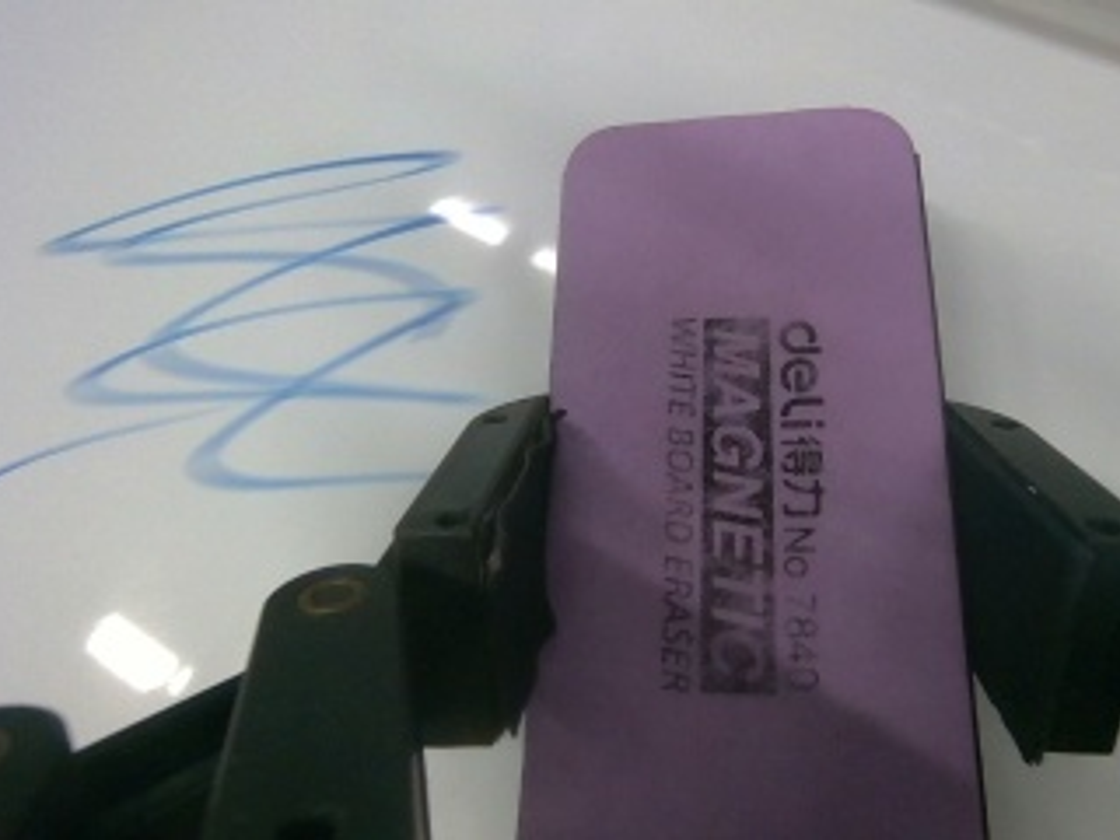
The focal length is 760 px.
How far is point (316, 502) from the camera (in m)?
0.127
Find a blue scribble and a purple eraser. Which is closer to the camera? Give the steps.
Blue scribble: pixel (187, 229), depth ~ 14.3 cm
Purple eraser: pixel (750, 708), depth ~ 7.9 cm
Compare the depths: 7.9 < 14.3
Answer: purple eraser
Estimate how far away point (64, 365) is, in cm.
13.6
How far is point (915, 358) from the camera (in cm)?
8.6
